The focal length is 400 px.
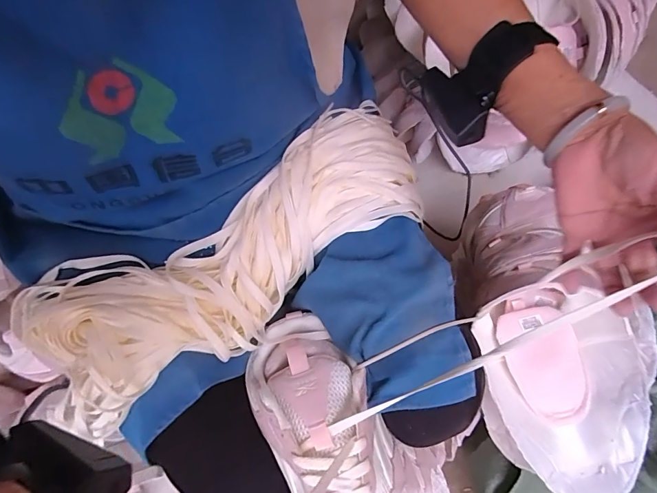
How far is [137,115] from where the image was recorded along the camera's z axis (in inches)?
10.08

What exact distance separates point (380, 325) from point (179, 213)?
0.188 meters

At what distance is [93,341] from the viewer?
321 millimetres

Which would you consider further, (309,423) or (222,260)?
(222,260)

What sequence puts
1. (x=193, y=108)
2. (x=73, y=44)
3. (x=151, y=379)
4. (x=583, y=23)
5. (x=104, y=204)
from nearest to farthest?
(x=73, y=44) → (x=193, y=108) → (x=104, y=204) → (x=151, y=379) → (x=583, y=23)

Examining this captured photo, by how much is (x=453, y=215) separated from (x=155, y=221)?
0.734 meters

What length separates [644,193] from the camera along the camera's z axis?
0.831 ft

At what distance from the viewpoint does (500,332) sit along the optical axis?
443 mm

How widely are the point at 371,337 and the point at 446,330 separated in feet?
0.235

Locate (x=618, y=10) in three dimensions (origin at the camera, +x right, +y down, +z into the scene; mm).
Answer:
(414, -337, 540)

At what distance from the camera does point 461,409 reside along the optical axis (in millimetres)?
341

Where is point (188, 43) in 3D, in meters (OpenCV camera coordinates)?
(-0.081, -0.118, 0.236)

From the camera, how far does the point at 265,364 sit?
1.205 ft

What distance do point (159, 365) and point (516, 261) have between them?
36.7 centimetres

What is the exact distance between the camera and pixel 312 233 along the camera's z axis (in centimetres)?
36.7

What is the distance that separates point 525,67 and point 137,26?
26.2 cm

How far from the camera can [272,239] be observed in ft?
1.159

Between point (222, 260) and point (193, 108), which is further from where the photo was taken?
point (222, 260)

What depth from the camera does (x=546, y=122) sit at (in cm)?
28.8

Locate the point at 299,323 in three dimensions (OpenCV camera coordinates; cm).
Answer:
(-2.7, 7.4, 38.4)

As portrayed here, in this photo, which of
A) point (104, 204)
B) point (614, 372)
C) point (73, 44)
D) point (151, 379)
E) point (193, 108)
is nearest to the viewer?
point (73, 44)

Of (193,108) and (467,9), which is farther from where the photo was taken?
(467,9)

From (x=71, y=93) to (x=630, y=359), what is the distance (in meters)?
0.520
